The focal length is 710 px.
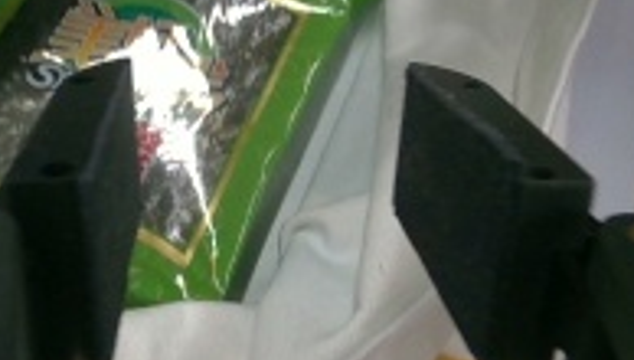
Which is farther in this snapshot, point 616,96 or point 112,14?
point 616,96

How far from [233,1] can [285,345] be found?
0.372 ft

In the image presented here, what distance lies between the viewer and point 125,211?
98mm

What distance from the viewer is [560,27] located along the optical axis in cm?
21.2

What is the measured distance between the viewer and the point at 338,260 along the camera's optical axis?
18.9 centimetres

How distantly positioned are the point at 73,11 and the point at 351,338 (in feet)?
0.426

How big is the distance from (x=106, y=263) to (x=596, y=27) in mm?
247

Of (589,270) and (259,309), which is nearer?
(589,270)

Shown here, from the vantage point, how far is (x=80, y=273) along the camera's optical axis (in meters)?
0.079

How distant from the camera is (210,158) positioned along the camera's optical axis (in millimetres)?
200

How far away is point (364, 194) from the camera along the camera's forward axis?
8.12 inches

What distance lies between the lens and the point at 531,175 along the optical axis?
84 millimetres

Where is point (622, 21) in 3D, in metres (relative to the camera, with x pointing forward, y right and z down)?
(0.287, 0.116, -0.062)

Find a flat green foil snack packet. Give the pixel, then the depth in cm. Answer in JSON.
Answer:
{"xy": [184, 96], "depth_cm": 20.7}

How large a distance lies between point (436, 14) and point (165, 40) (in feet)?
0.288

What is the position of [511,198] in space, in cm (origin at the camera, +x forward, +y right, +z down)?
(8.3, 2.1, 0.2)

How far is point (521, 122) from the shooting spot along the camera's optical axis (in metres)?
0.096

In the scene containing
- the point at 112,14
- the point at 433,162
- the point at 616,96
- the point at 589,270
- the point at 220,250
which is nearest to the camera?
the point at 589,270
